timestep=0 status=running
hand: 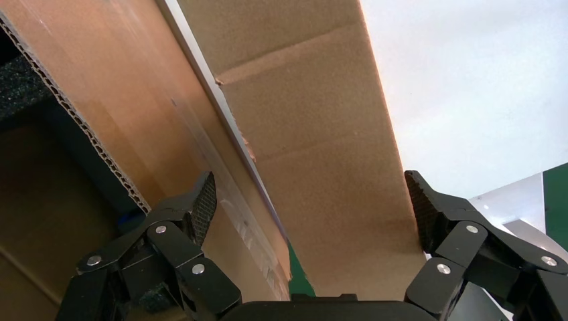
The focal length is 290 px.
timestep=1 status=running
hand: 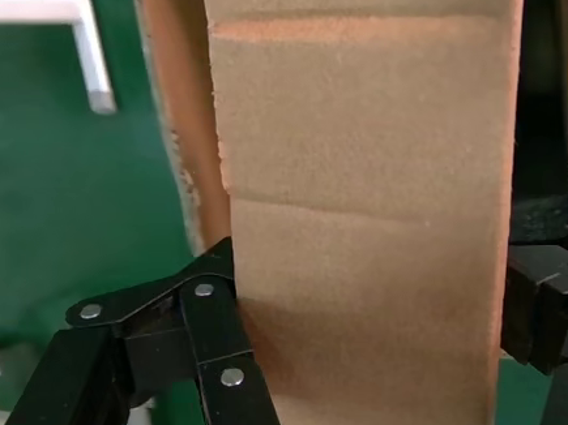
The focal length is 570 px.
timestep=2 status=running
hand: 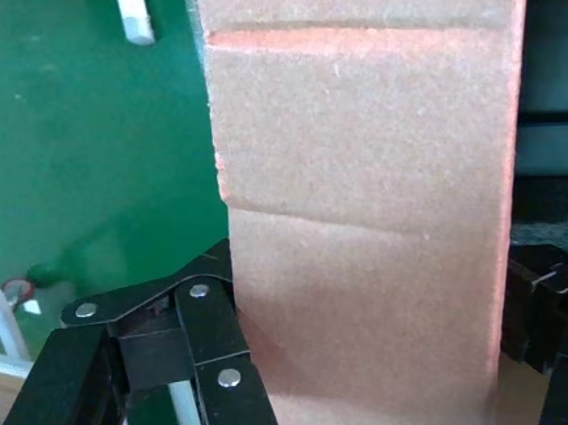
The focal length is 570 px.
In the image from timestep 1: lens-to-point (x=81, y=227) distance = 1716 millimeters.
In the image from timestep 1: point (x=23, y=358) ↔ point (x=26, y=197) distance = 643 millimeters.
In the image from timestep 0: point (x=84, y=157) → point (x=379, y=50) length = 439 millimeters.
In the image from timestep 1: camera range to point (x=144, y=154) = 1537 millimeters.
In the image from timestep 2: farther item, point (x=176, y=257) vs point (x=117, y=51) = Point (x=176, y=257).
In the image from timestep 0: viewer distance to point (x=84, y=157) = 439 millimeters.
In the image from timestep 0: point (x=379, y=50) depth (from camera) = 315 millimeters.
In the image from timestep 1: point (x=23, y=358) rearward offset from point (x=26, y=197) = 297 millimeters.
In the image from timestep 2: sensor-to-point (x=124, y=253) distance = 1719 millimeters.
